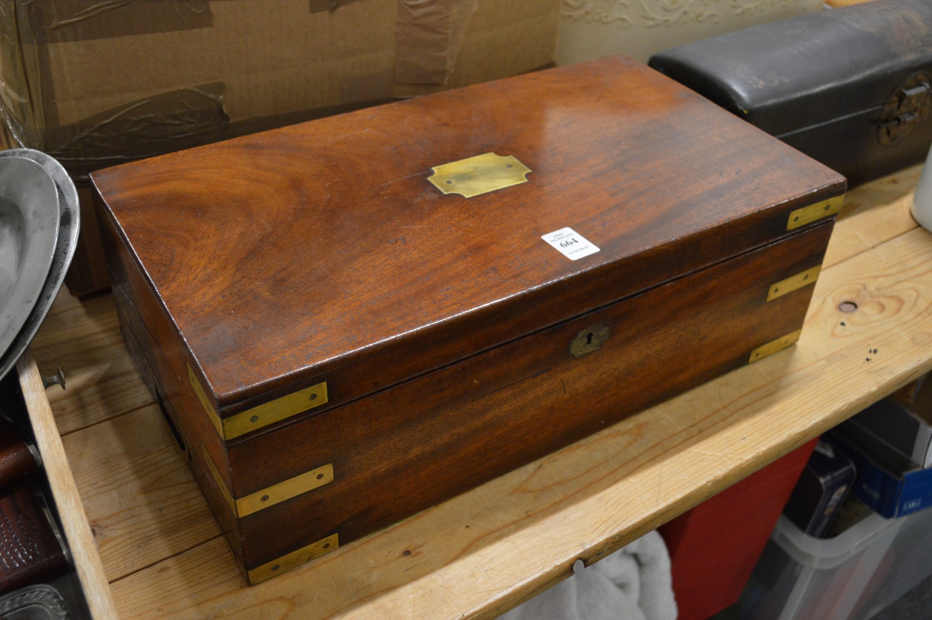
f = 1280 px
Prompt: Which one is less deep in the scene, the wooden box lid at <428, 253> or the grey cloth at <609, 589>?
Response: The wooden box lid.

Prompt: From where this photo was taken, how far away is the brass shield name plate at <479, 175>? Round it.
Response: 87 cm.

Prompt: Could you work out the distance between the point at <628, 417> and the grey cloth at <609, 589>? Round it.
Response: 14 cm.

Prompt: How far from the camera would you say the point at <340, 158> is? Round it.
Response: 88 cm.

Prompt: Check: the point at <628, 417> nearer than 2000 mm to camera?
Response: Yep.

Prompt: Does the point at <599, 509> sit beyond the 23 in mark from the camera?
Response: Yep.

